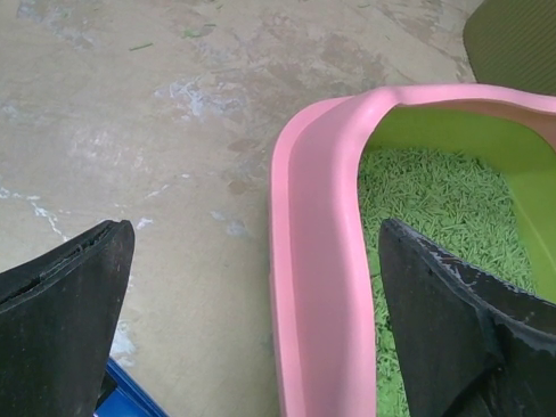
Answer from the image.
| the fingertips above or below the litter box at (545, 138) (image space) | below |
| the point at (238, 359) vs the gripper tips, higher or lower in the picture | lower |
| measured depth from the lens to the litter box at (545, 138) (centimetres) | 40.1 |
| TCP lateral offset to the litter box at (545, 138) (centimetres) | 22.7 right |
